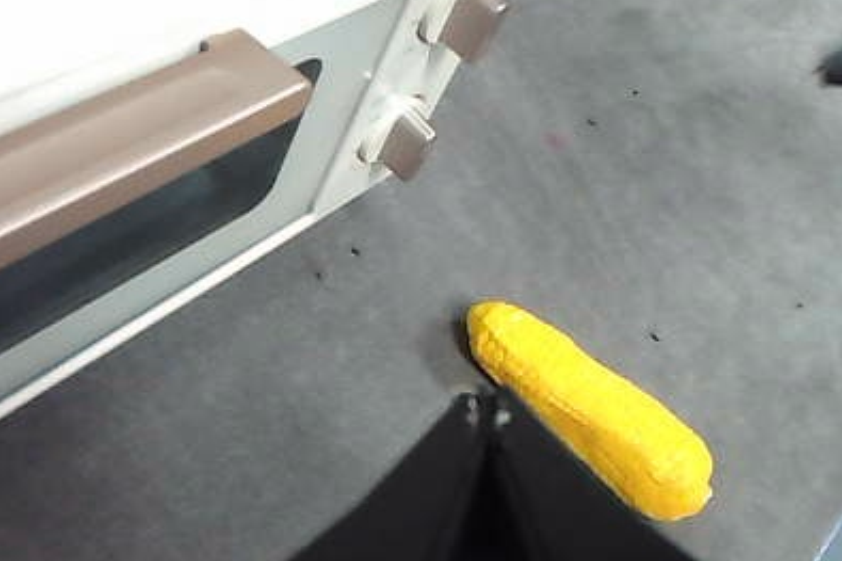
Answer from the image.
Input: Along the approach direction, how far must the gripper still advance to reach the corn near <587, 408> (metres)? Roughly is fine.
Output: 0.27 m.
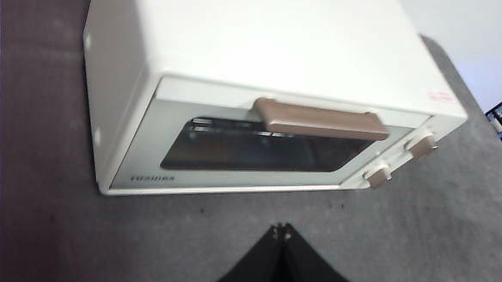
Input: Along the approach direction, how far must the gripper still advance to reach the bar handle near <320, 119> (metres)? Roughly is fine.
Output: 0.20 m.
